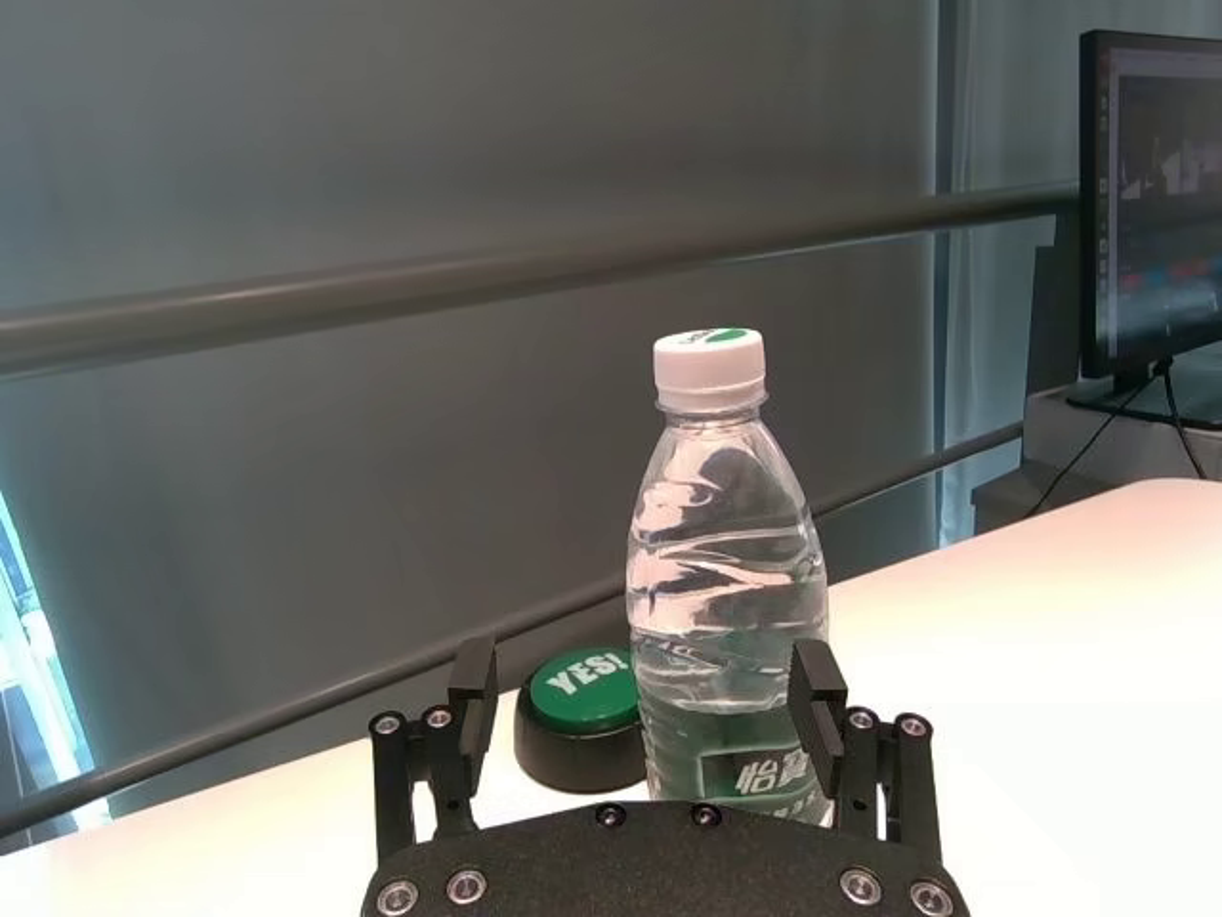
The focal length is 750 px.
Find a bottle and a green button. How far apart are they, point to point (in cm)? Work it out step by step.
Bottle: at (728, 577), depth ≈ 21.0 cm
Green button: at (583, 692), depth ≈ 37.2 cm
Offset across the image ≈ 9.5 cm
Depth offset = 37.2 - 21.0 = 16.2 cm
Total distance = sqrt(offset across the image^2 + depth offset^2) = sqrt(9.5^2 + 16.2^2) = 18.8 cm
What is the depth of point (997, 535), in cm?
56.4
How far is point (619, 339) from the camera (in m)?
0.968
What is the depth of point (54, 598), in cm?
72.5
